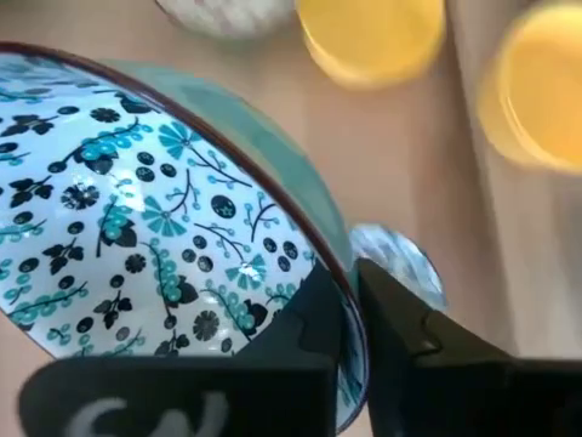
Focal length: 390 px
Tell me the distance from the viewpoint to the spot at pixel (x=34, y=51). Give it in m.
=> around 0.084 meters
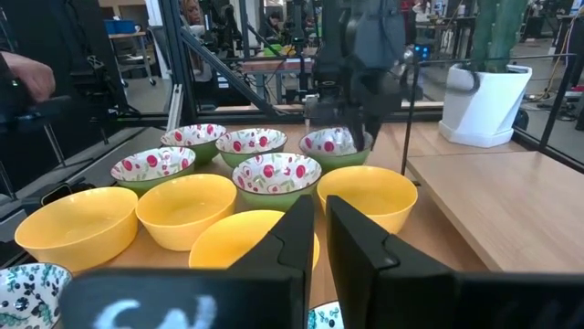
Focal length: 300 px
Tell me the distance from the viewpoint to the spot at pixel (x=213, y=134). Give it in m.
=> around 0.585 meters
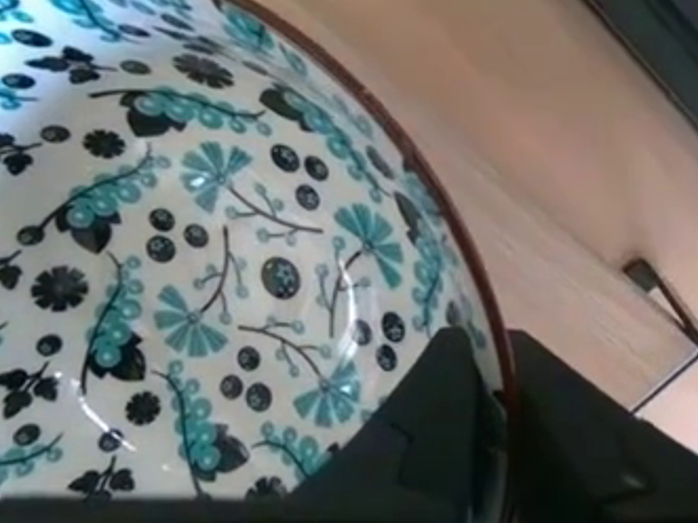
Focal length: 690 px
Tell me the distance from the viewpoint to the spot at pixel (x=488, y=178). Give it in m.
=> around 0.178 meters
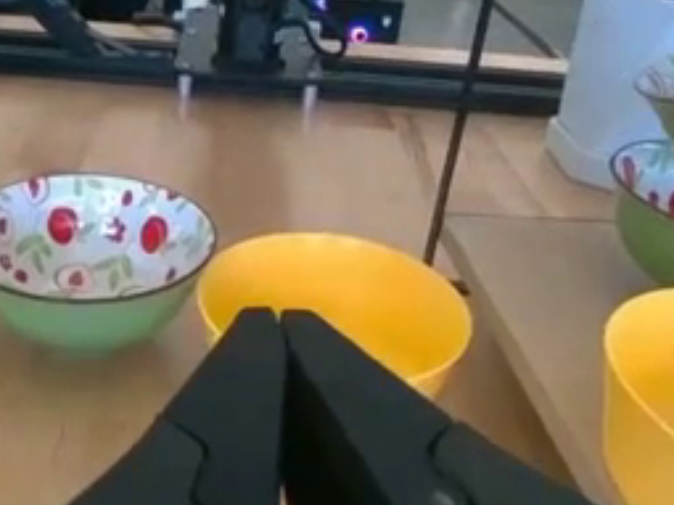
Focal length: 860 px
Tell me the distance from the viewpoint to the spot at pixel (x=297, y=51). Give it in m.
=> around 0.732 meters
